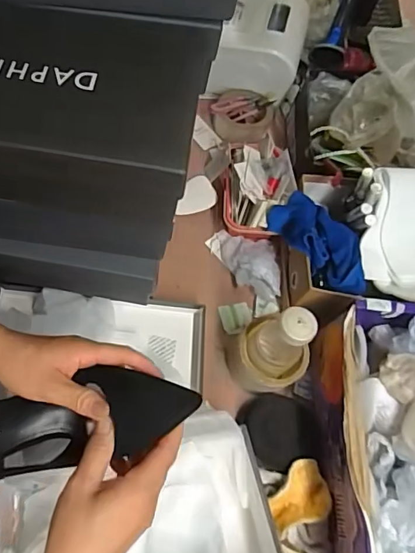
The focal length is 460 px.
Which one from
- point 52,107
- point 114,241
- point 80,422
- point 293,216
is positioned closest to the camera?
point 52,107

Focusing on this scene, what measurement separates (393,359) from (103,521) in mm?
375

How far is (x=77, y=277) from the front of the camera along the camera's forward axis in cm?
54.3

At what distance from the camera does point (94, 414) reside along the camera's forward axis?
389 millimetres

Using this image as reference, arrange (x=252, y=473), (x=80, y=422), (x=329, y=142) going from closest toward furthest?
(x=80, y=422)
(x=252, y=473)
(x=329, y=142)

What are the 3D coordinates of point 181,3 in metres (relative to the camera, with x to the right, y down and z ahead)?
(-0.025, -0.255, 0.412)

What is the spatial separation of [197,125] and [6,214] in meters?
0.489

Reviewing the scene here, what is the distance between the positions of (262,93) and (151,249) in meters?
0.504

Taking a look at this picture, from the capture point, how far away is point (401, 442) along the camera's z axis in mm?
544

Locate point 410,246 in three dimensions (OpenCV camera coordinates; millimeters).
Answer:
(260, -45, 668)

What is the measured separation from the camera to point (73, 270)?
522 mm

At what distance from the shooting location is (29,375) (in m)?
0.386

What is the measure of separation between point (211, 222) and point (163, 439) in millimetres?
441

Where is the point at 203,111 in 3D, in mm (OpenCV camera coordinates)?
(-12, -320, 876)

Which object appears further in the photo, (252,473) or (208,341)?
(208,341)

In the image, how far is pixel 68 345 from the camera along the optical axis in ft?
1.320

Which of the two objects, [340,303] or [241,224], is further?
[241,224]

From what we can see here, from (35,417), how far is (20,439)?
22 mm

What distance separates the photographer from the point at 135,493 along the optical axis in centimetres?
36.3

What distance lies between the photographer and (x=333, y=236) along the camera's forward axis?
26.34 inches

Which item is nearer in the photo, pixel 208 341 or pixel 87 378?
pixel 87 378

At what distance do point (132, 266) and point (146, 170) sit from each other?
18.6 centimetres

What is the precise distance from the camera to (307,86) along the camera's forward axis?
81.0 centimetres
